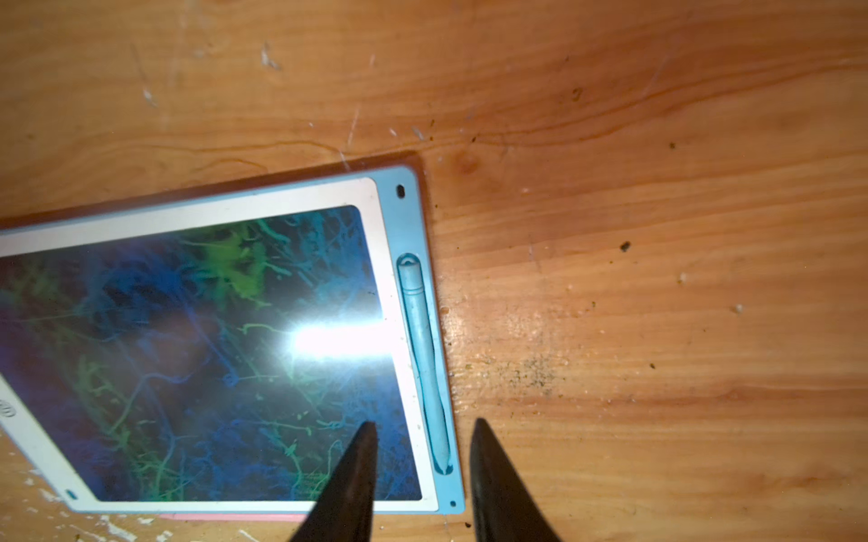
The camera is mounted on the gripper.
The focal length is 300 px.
Q: I need the distance between the fingertips and the tablet.
[a] 21.5cm
[b] 12.5cm
A: b
Q: Tell me the sideways offset of the blue stylus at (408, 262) relative to the end effector.
A: 0.9cm left
Q: How much up-down offset separates the blue stylus from the TCP's approach line in the tool frame?
[a] 3.2cm up
[b] 3.2cm down
A: a
Q: please estimate depth for the blue stylus
[a] 6.5cm
[b] 18.1cm
[c] 12.8cm
[d] 9.1cm
A: c
